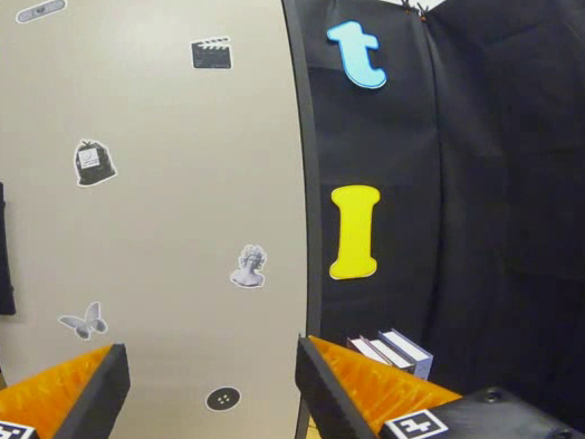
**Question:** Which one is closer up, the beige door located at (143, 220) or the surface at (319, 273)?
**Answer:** beige door located at (143, 220)

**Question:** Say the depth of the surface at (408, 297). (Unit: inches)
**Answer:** 40.7

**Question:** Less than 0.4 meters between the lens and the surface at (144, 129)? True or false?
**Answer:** True

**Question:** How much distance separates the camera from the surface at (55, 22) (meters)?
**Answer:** 0.271

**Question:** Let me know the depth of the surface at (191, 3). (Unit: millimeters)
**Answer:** 322

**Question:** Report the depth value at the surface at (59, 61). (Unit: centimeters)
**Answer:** 27.8

